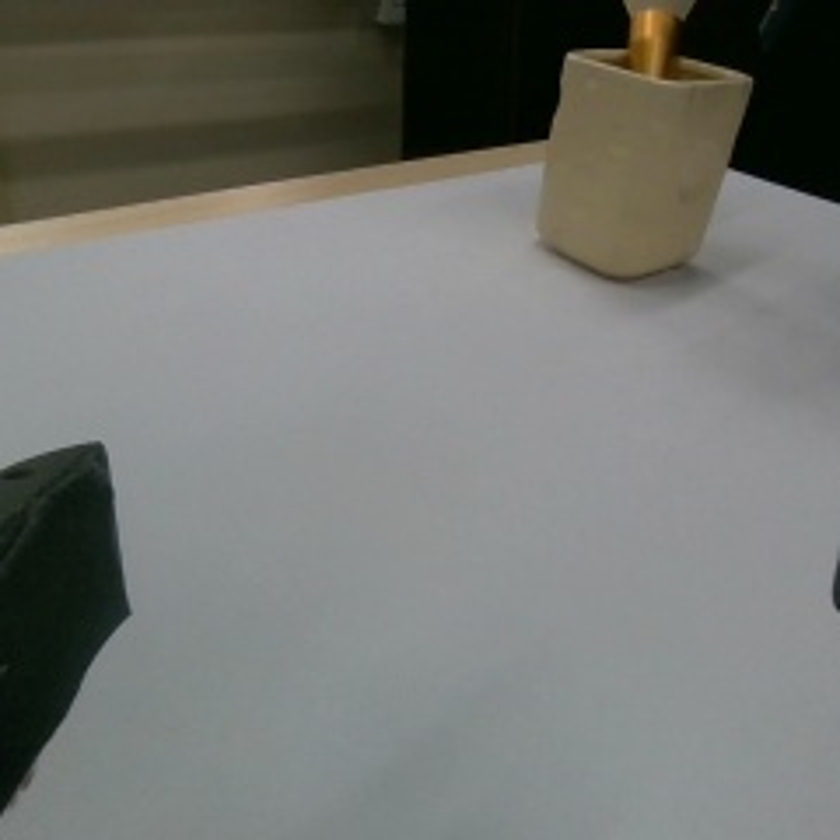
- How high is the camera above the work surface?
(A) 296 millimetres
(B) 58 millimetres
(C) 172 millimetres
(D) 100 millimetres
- (C)
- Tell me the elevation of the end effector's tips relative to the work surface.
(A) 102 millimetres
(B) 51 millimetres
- (A)
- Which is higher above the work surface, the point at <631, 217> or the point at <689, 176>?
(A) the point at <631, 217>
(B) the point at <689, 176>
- (B)
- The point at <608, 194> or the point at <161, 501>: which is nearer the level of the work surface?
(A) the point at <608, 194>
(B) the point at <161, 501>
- (B)
